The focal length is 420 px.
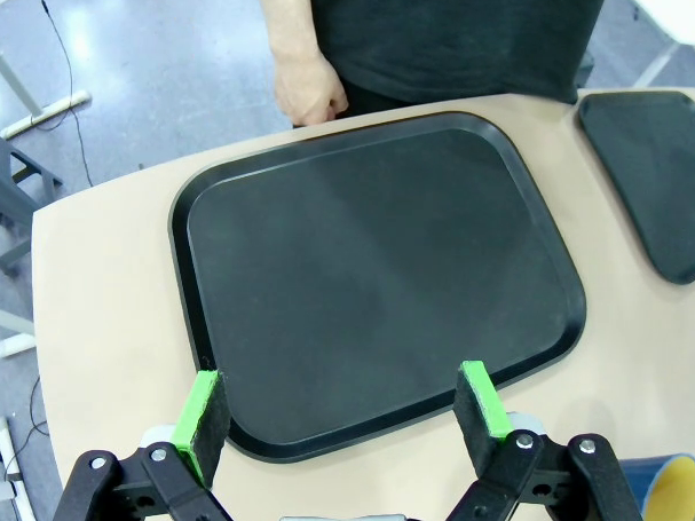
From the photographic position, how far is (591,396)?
1.077 ft

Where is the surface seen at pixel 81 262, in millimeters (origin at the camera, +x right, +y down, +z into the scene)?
(-248, 2, 333)

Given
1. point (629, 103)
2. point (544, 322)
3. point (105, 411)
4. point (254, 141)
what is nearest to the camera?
point (105, 411)

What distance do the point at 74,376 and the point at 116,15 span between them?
6.887 ft

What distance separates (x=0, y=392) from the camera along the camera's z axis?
3.387 ft

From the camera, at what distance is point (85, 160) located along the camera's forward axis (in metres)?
1.33

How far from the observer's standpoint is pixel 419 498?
0.29 meters

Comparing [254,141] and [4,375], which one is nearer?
[254,141]

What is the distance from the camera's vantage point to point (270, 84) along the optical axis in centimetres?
148.4

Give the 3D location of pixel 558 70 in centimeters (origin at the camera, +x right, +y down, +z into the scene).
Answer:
(24.2, -21.8, 39.9)

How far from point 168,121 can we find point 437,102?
1.28m

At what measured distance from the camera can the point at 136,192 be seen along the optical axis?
36.1cm

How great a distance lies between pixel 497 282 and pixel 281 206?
0.20 meters

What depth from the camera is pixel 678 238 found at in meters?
0.39

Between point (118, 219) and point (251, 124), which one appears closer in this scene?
point (118, 219)

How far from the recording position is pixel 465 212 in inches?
14.79

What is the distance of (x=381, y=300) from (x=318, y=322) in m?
0.06

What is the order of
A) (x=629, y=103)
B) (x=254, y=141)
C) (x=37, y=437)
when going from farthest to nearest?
(x=37, y=437) → (x=629, y=103) → (x=254, y=141)

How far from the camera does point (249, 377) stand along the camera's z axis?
312 mm

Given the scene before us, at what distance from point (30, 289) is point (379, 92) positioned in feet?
4.47

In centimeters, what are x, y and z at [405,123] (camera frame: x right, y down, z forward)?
(5.8, -13.7, 39.5)

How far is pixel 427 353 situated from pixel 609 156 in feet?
1.10

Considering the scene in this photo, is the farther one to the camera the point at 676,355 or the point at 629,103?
the point at 629,103
